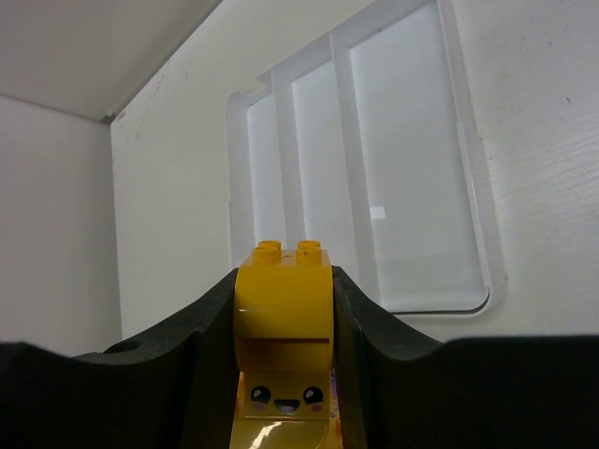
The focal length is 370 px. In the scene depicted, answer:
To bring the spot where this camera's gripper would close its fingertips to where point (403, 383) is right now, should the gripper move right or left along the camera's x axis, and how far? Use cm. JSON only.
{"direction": "right", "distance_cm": 1.8}

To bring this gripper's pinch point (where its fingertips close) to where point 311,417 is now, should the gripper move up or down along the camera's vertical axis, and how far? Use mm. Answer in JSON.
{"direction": "down", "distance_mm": 49}

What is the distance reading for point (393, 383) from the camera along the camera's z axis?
0.049 meters

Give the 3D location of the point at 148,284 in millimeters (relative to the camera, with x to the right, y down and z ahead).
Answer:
(-260, 98, 626)

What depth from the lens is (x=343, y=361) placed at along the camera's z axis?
0.095 m

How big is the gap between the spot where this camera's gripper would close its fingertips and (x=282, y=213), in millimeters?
274

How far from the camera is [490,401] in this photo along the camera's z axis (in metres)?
0.030

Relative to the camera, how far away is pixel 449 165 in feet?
0.973

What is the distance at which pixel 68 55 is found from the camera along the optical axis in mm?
618

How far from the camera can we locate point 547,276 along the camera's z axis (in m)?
0.252

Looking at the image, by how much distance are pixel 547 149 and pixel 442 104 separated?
8.7 cm

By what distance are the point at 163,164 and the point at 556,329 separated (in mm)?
574

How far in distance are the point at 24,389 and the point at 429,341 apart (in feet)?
0.215

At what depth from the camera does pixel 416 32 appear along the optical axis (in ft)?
1.060

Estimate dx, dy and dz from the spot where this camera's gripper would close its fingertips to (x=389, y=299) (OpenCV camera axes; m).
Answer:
(0.083, 0.045, 0.175)

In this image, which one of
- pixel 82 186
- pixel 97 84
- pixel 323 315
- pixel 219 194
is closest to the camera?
pixel 323 315

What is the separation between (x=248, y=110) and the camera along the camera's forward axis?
469mm

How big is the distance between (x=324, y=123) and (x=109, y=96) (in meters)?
0.565

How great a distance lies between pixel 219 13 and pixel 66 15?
225 mm

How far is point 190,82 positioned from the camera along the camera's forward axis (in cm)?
57.6

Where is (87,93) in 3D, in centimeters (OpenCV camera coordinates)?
(-42.3, -26.6, 72.4)

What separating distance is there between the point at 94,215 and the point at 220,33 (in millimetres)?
480

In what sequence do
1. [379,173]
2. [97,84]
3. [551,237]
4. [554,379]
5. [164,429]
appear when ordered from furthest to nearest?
[97,84] > [379,173] > [551,237] > [164,429] > [554,379]

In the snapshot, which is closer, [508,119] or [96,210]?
[508,119]

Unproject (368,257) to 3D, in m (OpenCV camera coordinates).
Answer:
(0.061, 0.028, 0.338)

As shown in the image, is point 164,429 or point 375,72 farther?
point 375,72

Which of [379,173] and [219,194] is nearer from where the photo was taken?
[379,173]
